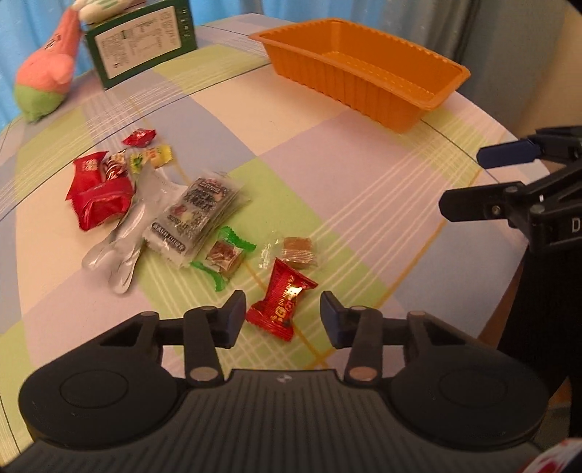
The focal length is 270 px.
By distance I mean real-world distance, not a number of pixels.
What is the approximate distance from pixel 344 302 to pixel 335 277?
0.020 meters

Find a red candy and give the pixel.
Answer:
(281,303)

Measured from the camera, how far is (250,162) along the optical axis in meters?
0.255

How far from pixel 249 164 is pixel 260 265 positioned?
105 mm

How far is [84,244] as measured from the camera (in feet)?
0.664

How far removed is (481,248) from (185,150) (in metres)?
0.310

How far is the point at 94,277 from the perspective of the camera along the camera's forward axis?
18.6 centimetres

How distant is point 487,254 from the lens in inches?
7.85

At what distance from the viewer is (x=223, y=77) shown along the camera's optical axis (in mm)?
355

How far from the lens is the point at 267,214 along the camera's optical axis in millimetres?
221

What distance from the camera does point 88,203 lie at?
7.39 inches

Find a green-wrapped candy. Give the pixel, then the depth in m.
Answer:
(223,256), 0.185 m

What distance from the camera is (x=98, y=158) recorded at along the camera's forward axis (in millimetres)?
239

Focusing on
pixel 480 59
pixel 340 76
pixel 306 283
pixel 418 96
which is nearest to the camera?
pixel 306 283

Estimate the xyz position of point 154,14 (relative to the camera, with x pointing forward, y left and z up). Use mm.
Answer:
(321, 227, 378)

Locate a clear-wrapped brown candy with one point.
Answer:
[298, 251]

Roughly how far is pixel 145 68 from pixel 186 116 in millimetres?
227

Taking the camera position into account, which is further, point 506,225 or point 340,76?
point 340,76

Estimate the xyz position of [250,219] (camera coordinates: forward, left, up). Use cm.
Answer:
(21.9, 2.7, 0.9)

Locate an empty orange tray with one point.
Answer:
[363, 69]

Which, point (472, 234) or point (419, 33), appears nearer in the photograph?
point (472, 234)
